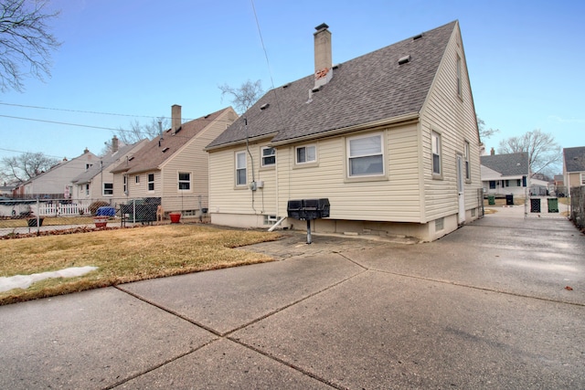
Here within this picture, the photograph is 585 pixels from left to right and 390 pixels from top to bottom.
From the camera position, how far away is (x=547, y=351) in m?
2.29

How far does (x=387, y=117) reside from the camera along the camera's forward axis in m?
7.50

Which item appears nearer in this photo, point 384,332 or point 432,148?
point 384,332

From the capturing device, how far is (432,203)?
7.75 m

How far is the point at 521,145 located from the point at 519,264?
6823cm

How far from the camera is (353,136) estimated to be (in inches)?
332

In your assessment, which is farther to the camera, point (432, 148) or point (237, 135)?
point (237, 135)

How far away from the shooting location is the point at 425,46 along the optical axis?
9.68 m

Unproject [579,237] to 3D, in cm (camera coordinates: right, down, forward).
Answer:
(798, 117, 775)

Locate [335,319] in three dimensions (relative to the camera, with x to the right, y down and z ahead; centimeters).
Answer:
(45, 130, 292)

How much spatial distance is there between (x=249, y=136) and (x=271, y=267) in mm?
7830

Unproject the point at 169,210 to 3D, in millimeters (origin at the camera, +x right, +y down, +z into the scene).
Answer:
(-7825, 989, 17766)

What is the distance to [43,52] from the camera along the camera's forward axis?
32.5 feet

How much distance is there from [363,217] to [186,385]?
6.95 m

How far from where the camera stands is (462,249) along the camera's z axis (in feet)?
21.1

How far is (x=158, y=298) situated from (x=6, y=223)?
16.4 metres

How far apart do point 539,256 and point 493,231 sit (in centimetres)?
367

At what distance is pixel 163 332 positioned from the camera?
270 cm

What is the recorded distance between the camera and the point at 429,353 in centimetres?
227

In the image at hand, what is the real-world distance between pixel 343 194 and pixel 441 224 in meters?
3.09

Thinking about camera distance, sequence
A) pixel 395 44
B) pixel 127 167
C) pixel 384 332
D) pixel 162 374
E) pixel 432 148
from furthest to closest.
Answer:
pixel 127 167
pixel 395 44
pixel 432 148
pixel 384 332
pixel 162 374

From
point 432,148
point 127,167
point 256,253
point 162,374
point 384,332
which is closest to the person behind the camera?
point 162,374

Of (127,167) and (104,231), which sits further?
(127,167)
